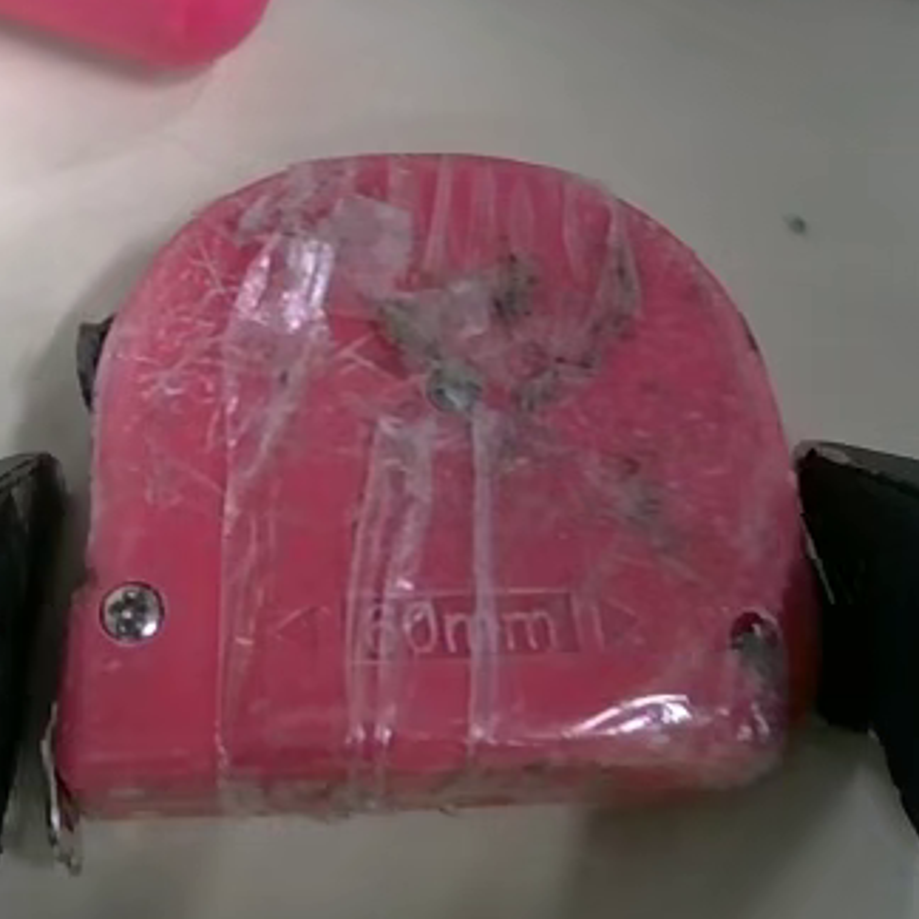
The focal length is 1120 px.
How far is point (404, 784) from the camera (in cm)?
7.6
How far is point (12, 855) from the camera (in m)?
0.087
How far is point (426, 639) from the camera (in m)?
0.078
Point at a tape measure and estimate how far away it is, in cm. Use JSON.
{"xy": [441, 492], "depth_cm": 8.5}
